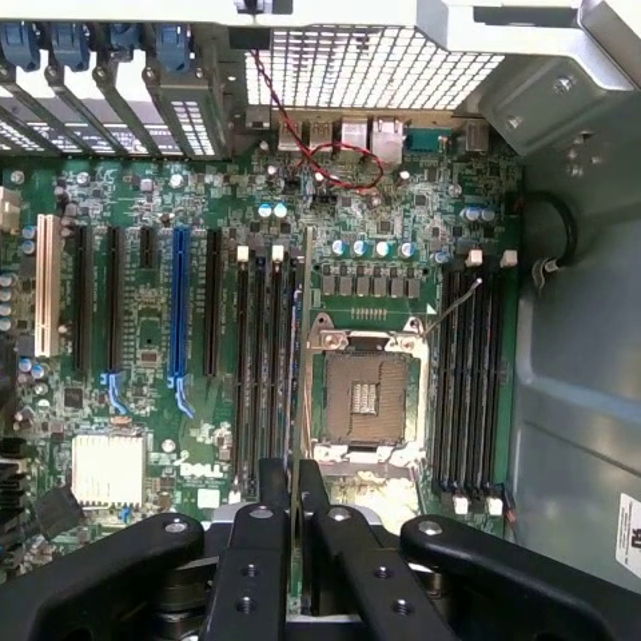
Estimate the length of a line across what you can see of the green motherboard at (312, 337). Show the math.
Actual size ≈ 31.3 cm
Endpoints: (6, 350), (514, 329)
Size in the image = sqrt((514 - 6)^2 + (350 - 329)^2) = 508 px
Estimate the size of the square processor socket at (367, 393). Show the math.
Actual size ≈ 5.5 cm
Endpoints: (366, 443), (368, 355)
Size in the image = sqrt((368 - 366)^2 + (443 - 355)^2) = 88 px
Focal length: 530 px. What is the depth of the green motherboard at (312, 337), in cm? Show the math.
Depth = focal length * actual size / size in the image = 530 * 31.3 / 508 = 32.7 cm
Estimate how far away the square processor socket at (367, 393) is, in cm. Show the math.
Depth = focal length * actual size / size in the image = 530 * 5.5 / 88 = 33.1 cm
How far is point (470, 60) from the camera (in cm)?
22.3
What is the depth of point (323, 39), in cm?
20.1
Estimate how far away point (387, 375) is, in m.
0.324
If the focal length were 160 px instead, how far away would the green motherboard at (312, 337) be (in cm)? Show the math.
Depth = focal length * actual size / size in the image = 160 * 31.3 / 508 = 9.9 cm
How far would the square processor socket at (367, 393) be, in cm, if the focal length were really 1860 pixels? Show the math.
Depth = focal length * actual size / size in the image = 1860 * 5.5 / 88 = 116.2 cm
